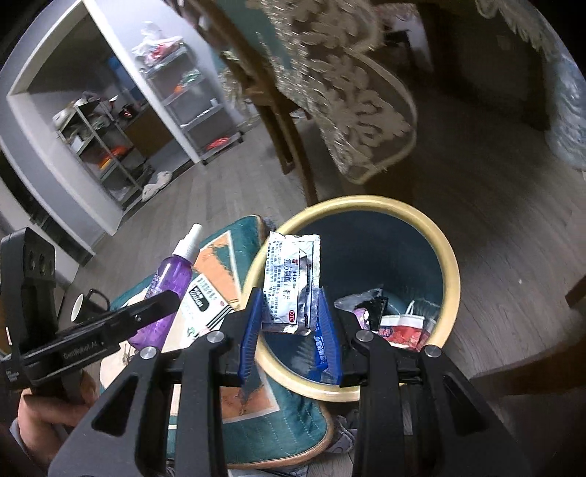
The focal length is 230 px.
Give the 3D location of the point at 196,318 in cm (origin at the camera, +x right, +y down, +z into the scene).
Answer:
(-13.6, 11.4, 29.5)

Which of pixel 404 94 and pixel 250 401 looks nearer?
pixel 404 94

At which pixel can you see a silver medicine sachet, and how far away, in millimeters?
(290, 284), 120 millimeters

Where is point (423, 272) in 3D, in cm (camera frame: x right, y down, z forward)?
(18.3, 4.5, 27.0)

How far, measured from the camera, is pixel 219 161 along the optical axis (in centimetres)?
138.3

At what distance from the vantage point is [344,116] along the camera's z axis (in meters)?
0.220

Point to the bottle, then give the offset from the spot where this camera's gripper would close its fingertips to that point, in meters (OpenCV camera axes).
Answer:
[171,279], offset (-0.099, -0.004, 0.037)

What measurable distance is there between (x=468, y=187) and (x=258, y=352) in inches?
27.66

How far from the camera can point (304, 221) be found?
324 mm

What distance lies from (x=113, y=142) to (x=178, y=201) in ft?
6.616

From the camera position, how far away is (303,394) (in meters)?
0.177

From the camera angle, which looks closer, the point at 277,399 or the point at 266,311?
the point at 266,311

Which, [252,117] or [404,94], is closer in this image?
[404,94]

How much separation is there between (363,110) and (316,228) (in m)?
0.180

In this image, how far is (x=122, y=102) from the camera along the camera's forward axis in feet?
7.780

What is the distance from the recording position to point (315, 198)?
0.680 m

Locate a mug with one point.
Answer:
[82, 306]

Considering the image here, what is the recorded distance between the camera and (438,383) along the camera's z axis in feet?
0.160

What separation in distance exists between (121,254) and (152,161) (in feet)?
6.345

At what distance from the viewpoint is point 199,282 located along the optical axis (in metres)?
0.352
